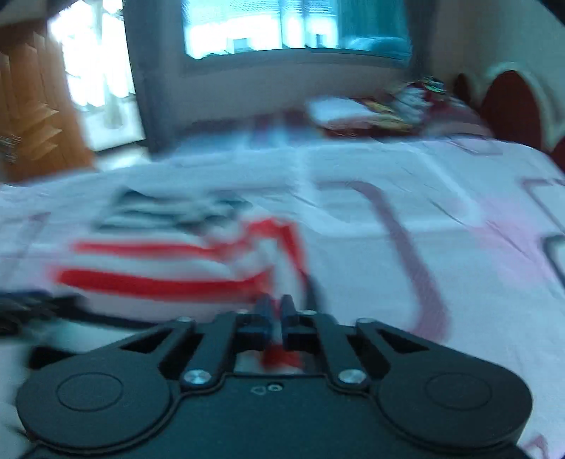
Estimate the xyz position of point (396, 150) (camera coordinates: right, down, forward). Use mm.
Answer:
(209, -164, 416)

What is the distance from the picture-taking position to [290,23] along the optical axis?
1435 millimetres

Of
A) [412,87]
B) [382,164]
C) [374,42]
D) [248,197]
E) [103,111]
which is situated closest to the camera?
[248,197]

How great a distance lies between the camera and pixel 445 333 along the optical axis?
0.540ft

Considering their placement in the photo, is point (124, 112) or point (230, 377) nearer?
point (230, 377)

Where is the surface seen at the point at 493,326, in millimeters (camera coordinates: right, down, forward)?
(182, 71, 159)

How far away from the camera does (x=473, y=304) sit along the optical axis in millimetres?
178

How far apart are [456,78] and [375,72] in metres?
0.663

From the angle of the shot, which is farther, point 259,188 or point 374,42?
point 374,42

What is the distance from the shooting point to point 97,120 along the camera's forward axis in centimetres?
269.3

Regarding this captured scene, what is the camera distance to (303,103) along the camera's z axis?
1.661m

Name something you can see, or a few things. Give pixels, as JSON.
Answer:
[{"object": "wooden door", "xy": [32, 117]}]

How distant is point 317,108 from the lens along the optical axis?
1280 mm

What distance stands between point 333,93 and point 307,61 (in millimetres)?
297

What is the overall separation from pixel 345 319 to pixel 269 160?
28.7 centimetres

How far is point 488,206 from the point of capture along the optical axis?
0.919 ft

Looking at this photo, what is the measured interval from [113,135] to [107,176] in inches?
133.47

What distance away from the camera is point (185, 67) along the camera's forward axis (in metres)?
1.423
